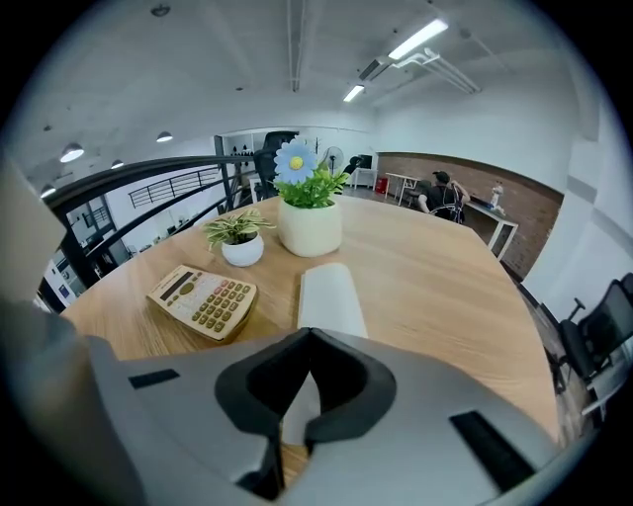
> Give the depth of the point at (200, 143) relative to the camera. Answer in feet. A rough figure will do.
12 ft.
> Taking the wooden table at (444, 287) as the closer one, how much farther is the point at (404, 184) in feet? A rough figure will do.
Depth difference is 10 ft.
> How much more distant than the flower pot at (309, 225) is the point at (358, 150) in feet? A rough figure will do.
Roughly 14 ft.
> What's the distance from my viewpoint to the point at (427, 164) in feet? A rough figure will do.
Roughly 9 ft.
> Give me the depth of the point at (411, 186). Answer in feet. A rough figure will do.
About 10 ft from the camera.
